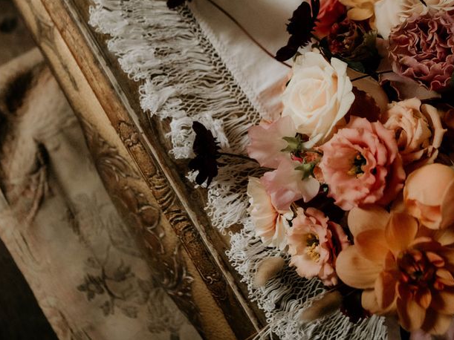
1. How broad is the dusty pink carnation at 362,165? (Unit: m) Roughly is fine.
0.06
